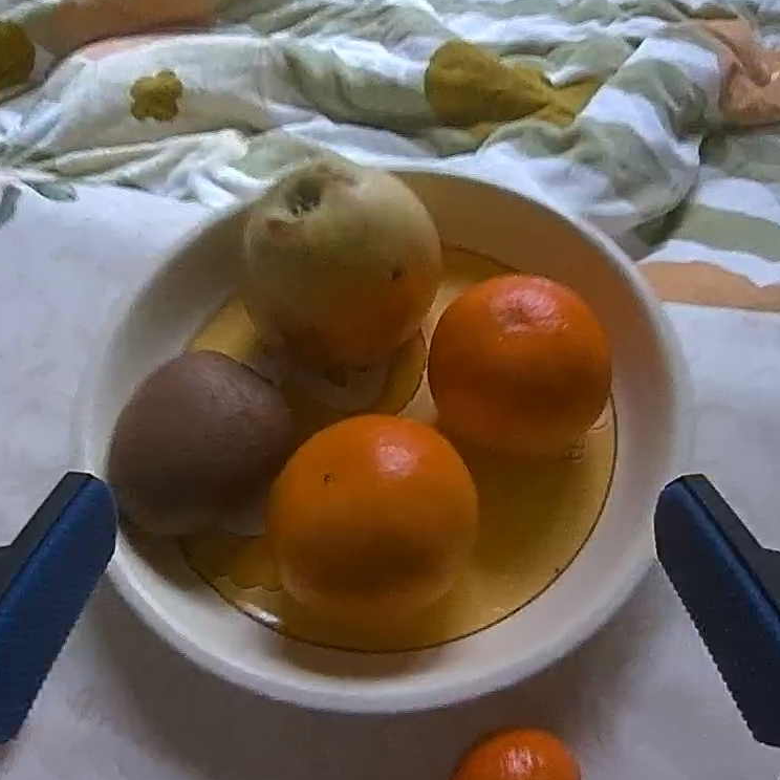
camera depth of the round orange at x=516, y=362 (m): 0.182
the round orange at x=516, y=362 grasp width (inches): 2.2
